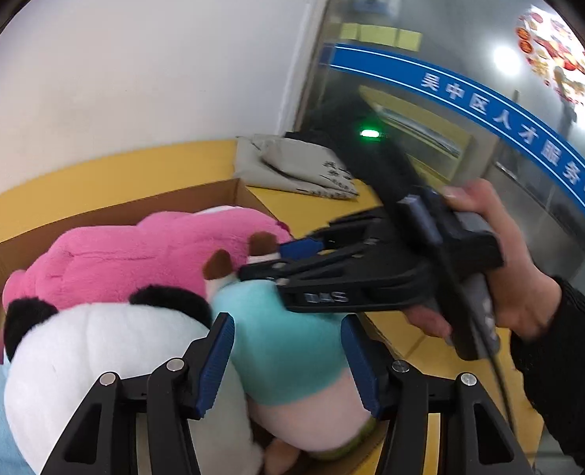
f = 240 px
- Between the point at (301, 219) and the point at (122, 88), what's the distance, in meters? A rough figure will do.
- About 0.60 m.
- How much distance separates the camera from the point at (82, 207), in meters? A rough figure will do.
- About 0.33 m.
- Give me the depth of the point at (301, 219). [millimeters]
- About 452 mm.
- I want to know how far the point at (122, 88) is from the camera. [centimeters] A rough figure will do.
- About 44 cm.
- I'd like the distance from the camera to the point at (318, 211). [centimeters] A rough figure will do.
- About 49 cm.
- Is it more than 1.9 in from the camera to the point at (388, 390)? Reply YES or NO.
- YES.
